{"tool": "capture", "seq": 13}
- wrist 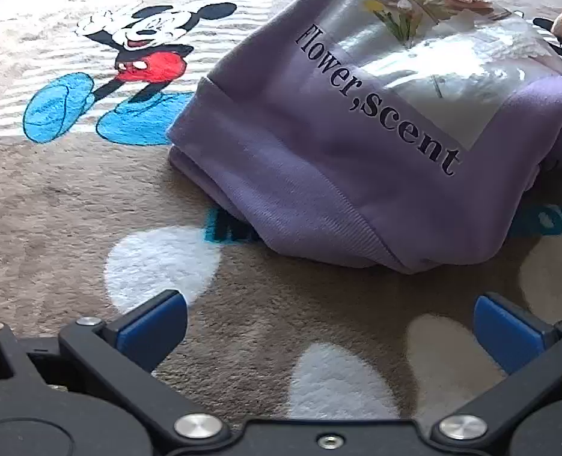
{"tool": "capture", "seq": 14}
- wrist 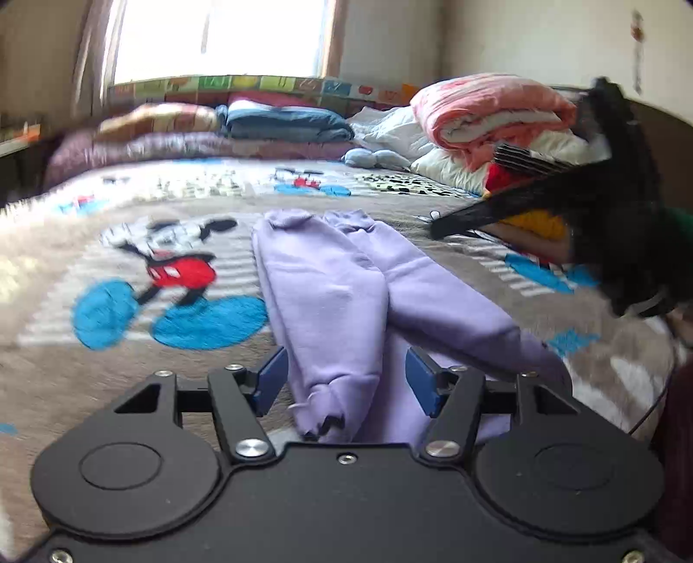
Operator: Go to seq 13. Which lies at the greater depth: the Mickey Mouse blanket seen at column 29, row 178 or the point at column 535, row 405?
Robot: The Mickey Mouse blanket seen at column 29, row 178.
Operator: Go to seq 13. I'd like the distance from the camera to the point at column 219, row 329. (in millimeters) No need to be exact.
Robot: 243 mm.
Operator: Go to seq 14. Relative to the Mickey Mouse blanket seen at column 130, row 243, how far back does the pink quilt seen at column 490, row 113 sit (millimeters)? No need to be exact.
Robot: 516 mm.
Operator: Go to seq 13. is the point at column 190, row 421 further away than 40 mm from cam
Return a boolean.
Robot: True
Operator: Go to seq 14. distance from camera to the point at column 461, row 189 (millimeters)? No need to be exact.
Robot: 1022 mm.
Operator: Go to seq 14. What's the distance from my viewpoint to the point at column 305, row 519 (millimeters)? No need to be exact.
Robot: 43 mm.
